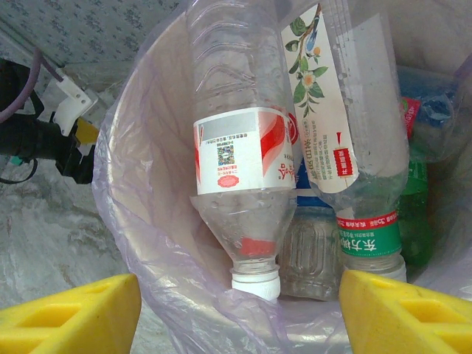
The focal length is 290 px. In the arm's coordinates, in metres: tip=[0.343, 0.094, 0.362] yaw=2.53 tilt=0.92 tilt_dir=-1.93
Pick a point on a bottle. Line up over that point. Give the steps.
Bottle: at (246, 203)
Going straight down, the gripper lands at: (317, 305)
Gap right in the image ≈ -0.015 m
Gap up in the image ≈ 0.052 m
Image right, in the arm's axes = (cos(yaw), sin(yaw)) = (cos(2.53), sin(2.53)) = (-0.819, 0.574)
Image up, in the arm's axes = (-sin(yaw), cos(yaw)) = (-0.574, -0.819)
Move = gap right × image right + gap up × image up = -0.015 × (-0.819, 0.574) + 0.052 × (-0.574, -0.819) = (-0.018, -0.051) m
Goal = tip + move = (0.343, 0.094) + (-0.018, -0.051) = (0.325, 0.043) m
Length of the move = √((-0.018)² + (-0.051)²) = 0.054 m
Lined up already (within 0.02 m)? 0.054 ≥ 0.02, so no
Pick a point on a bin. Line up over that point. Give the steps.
Bin: at (167, 250)
Going straight down, the gripper lands at: (317, 305)
Gap right in the image ≈ -0.057 m
Gap up in the image ≈ 0.024 m
Image right, in the arm's axes = (cos(yaw), sin(yaw)) = (cos(2.53), sin(2.53)) = (-0.819, 0.574)
Image up, in the arm's axes = (-sin(yaw), cos(yaw)) = (-0.574, -0.819)
Move = gap right × image right + gap up × image up = -0.057 × (-0.819, 0.574) + 0.024 × (-0.574, -0.819) = (0.033, -0.052) m
Goal = tip + move = (0.343, 0.094) + (0.033, -0.052) = (0.376, 0.042) m
Length of the move = √(0.033² + (-0.052)²) = 0.062 m
Lined up already (within 0.02 m)? 0.062 ≥ 0.02, so no
